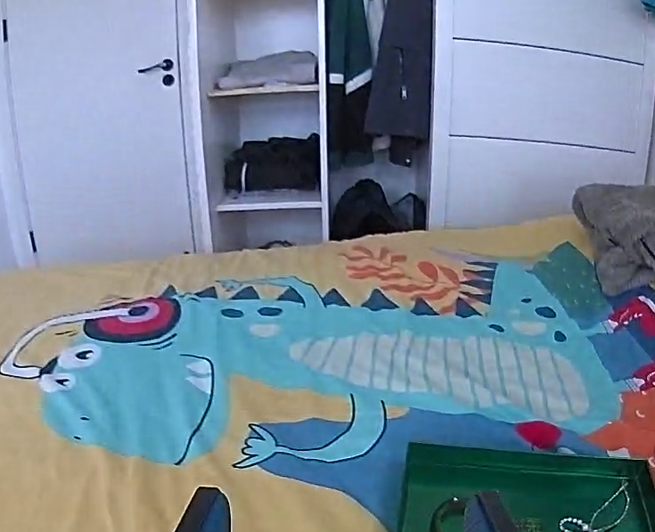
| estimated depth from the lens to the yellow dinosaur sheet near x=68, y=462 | 0.615m |
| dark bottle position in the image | Dark bottle not visible |
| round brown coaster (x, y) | Can't see any round brown coaster |
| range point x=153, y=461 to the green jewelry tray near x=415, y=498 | 0.322m |
